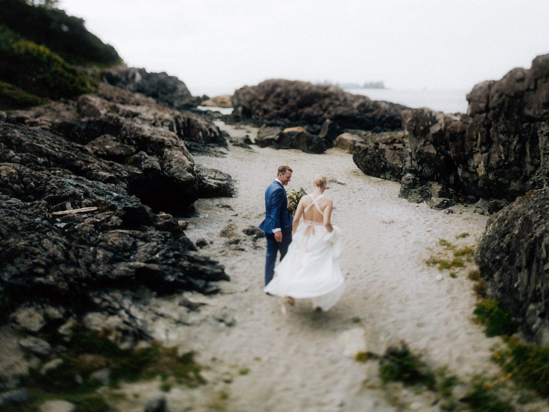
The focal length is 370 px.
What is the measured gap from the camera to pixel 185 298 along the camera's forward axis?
30.5 ft

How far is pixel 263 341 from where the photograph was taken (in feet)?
25.9

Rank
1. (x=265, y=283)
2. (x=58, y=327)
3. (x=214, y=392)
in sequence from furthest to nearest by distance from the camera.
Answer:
(x=265, y=283)
(x=58, y=327)
(x=214, y=392)

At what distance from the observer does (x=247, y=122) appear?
51.6 m

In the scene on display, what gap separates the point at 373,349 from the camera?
297 inches

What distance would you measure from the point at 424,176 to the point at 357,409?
16.2 metres

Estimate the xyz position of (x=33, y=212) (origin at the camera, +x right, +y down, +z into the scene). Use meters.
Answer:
(-7.02, 0.20, 11.03)

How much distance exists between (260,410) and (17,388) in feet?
13.2

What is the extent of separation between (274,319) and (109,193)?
843 cm

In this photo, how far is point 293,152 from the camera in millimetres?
32368

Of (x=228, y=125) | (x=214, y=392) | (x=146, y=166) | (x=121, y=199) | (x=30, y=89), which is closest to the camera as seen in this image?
(x=214, y=392)

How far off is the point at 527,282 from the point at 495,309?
100cm

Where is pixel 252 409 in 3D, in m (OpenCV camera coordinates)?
(-0.37, 3.39, 6.19)

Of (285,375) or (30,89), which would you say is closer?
(285,375)

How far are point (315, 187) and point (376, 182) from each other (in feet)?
48.8

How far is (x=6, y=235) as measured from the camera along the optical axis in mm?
9381

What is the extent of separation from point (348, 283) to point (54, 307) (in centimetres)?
717

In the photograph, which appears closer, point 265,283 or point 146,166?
point 265,283

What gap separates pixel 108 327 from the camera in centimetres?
789

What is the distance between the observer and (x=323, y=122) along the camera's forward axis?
47133 mm

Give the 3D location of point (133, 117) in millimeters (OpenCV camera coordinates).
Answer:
(-11016, -6904, 29336)

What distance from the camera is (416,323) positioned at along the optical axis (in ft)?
27.7

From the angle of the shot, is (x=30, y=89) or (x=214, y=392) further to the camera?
(x=30, y=89)
